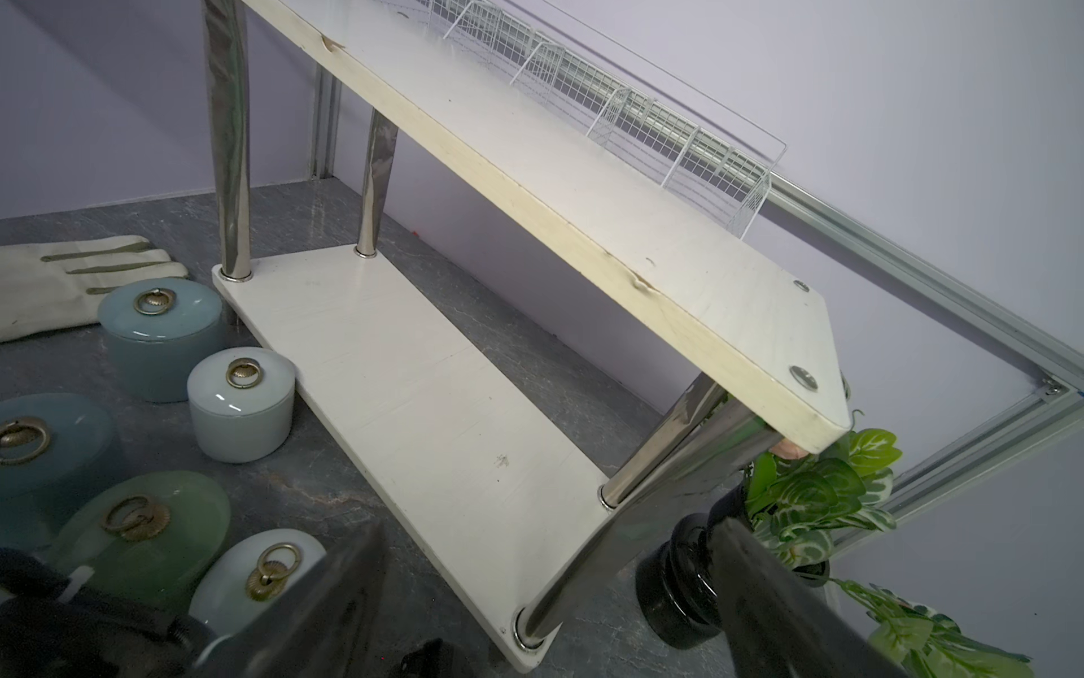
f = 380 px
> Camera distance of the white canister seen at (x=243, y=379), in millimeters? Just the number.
332
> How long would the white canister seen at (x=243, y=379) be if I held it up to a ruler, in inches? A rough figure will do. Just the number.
4
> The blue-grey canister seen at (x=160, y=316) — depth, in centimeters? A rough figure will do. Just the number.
34
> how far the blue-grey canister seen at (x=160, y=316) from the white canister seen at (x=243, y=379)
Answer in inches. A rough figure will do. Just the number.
4
